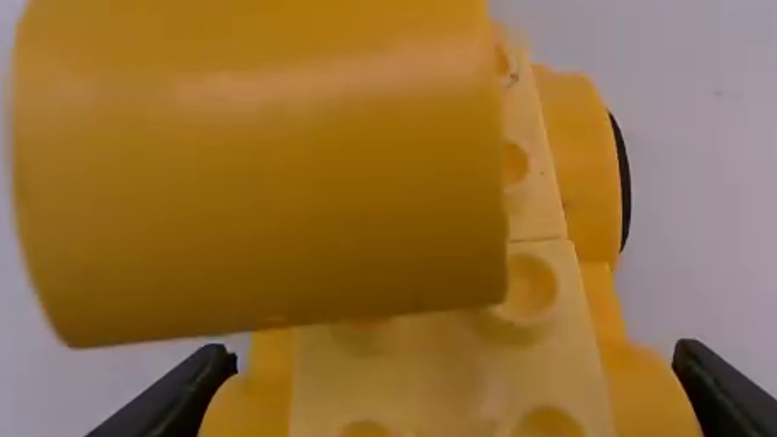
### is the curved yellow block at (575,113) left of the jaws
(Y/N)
N.

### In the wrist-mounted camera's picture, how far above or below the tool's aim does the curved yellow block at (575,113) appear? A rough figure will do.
Shift 3 centimetres up to line up.

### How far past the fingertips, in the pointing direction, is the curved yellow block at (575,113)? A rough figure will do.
Around 2 centimetres forward.

